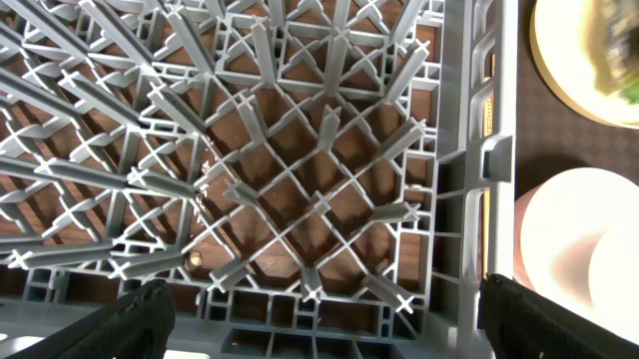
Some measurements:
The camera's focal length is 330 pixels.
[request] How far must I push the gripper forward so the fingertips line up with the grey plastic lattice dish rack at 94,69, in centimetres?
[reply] The grey plastic lattice dish rack at 94,69 is 20.9 cm ahead.
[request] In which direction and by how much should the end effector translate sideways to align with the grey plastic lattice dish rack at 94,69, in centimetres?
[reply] It's 18.9 cm to the left.
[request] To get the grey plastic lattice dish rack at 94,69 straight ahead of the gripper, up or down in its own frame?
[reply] For pointing at the grey plastic lattice dish rack at 94,69, the required vertical shift in the gripper frame is up.
